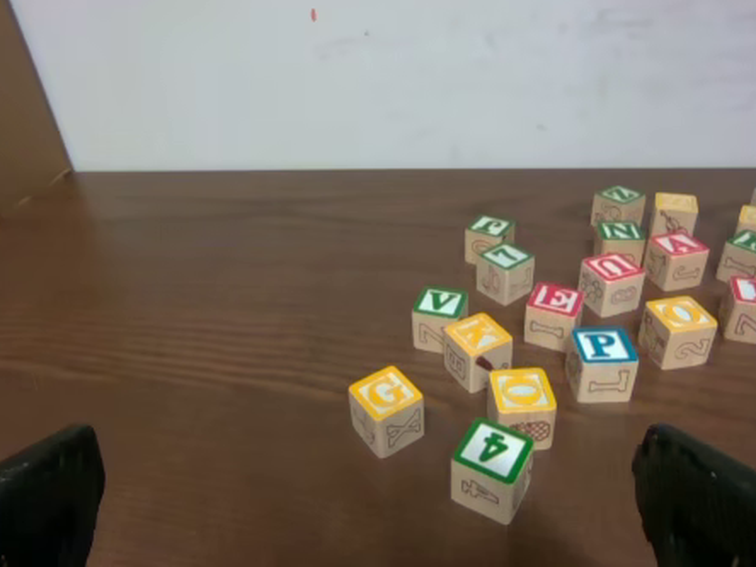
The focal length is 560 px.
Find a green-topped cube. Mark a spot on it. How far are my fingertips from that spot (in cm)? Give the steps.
Where the fingertips would meet: at (357, 456), depth ≈ 9.5 cm
Green-topped cube: at (492, 455), depth ≈ 25.4 cm
Forward = object depth − fingertip depth = 25.4 − 9.5 = 15.9 cm
Right of the fingertips ≈ 6.1 cm
Down from the fingertips ≈ 5.6 cm
Total distance = √(forward² + right² + down²) = √(15.9² + 6.1² + 5.6²) = 17.9 cm
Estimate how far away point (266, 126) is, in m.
0.634
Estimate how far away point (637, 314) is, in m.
0.373
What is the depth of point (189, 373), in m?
0.363
